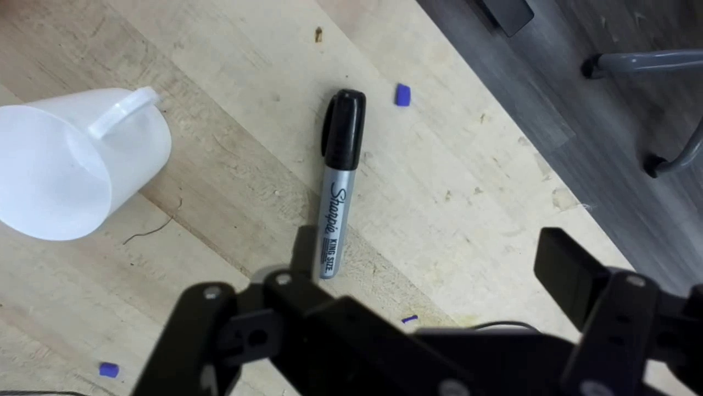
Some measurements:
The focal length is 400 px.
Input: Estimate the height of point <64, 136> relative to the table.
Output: Its height is 3.1 in.
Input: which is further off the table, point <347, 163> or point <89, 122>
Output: It's point <89, 122>.
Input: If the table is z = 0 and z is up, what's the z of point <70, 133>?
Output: Its height is 3.1 in.
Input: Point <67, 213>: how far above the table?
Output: It's 3.2 in up.
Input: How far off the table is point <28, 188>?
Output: Its height is 3.2 in.
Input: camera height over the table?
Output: The camera is at 10.7 in.
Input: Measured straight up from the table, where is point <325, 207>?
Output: Its height is 0.7 in.
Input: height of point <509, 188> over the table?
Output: It's 0.0 in up.
